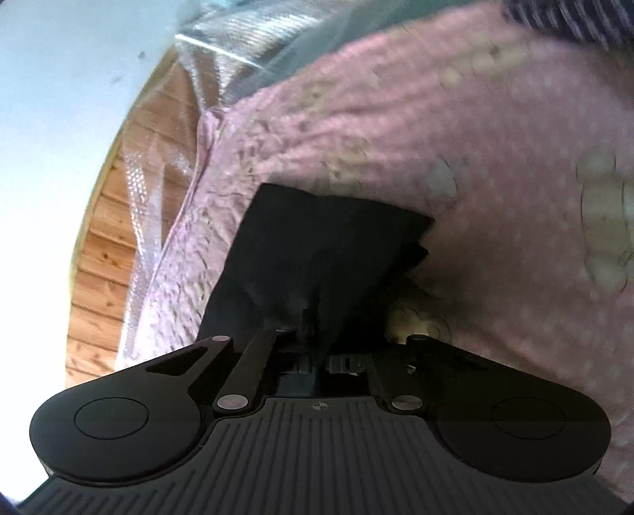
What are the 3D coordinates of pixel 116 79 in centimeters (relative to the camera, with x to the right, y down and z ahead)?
(-46.8, -39.0, 46.1)

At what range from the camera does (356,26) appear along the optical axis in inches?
11.27

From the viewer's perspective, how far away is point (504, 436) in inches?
1.64

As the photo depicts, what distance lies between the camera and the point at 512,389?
55 mm

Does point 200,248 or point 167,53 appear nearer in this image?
point 200,248

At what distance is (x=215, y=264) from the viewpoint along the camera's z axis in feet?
1.109

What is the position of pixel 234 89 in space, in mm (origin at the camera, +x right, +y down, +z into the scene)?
(-189, -345, 542)

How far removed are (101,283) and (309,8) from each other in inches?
28.74

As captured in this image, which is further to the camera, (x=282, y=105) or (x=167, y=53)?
(x=167, y=53)

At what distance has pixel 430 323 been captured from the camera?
0.412 feet

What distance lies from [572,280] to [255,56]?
0.630m

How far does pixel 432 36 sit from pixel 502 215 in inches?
6.42

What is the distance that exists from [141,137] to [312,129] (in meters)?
0.486

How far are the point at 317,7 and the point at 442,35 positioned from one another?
15.37 inches

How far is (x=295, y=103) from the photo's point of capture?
311 mm

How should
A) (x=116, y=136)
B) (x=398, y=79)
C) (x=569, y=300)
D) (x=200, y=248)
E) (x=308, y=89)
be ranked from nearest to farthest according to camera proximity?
(x=569, y=300), (x=398, y=79), (x=308, y=89), (x=200, y=248), (x=116, y=136)

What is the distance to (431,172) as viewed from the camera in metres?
0.146

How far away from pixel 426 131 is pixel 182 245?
0.451 meters

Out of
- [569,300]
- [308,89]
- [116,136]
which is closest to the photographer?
[569,300]

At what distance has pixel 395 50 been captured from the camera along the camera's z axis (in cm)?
20.1

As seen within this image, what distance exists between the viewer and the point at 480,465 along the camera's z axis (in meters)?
0.036

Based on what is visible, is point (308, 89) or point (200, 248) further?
point (200, 248)

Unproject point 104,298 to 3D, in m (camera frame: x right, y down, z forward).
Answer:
(-0.513, 0.110, 0.550)
